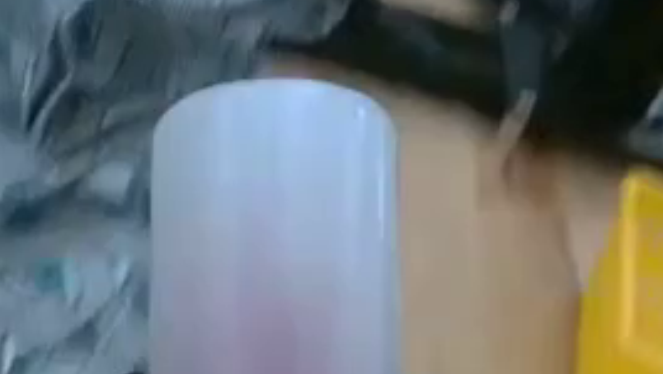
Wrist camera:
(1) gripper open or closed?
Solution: Can't tell from this view
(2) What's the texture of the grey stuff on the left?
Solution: It looks crumpled and wrinkled, with shiny highlights on the folds.
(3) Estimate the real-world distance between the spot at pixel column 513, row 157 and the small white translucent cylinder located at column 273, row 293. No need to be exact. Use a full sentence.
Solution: From the spot at pixel column 513, row 157 to the small white translucent cylinder located at column 273, row 293 it is 37 cm.
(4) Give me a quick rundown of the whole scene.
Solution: A whitish translucent cylinder fills the middle of a blurry view, over a tan surface. Crumpled grey material covers the left side, and part of a yellow object shows at the right edge. There are dark shapes along the top right.
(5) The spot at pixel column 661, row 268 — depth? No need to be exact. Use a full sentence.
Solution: The spot at pixel column 661, row 268 sits 36 cm from the camera.
